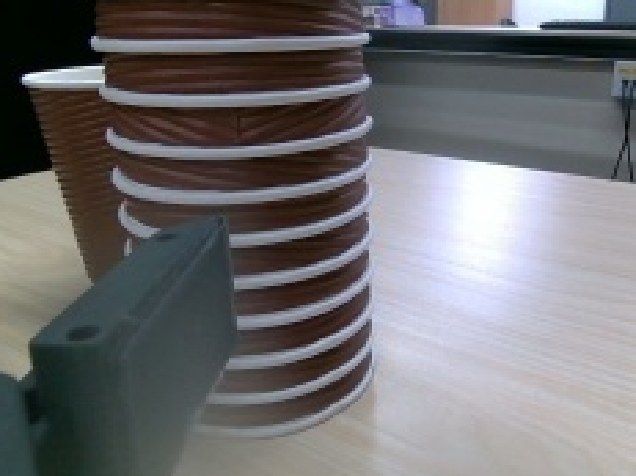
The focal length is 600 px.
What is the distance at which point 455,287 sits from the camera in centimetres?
30.7

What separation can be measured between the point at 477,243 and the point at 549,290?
0.253 ft

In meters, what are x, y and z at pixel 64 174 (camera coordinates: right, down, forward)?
(-0.110, -0.029, 0.284)

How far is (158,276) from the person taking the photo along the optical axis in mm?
84

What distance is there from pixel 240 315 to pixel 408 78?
5.271 feet

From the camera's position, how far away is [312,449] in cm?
20.0

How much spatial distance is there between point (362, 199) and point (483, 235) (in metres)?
0.194

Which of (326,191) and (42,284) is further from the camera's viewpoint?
(42,284)

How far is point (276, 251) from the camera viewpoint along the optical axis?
0.187 m

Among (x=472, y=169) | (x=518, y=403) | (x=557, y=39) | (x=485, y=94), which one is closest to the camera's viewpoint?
(x=518, y=403)

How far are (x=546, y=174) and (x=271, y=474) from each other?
405mm

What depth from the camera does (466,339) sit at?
256 millimetres

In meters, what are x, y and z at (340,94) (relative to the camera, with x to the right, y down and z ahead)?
(0.007, -0.044, 0.181)

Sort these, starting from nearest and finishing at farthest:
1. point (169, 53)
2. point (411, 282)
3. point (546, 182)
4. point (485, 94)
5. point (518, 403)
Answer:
point (169, 53) < point (518, 403) < point (411, 282) < point (546, 182) < point (485, 94)

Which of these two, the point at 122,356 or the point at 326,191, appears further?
the point at 326,191

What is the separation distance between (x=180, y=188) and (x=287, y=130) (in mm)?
36

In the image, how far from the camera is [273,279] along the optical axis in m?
0.188

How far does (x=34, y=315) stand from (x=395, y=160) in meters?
0.367

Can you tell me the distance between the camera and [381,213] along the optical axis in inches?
17.06

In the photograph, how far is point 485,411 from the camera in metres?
0.208

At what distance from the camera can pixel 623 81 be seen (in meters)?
1.273

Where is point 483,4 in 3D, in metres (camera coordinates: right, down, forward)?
(1.211, -1.722, 4.182)

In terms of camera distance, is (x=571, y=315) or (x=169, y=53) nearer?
(x=169, y=53)
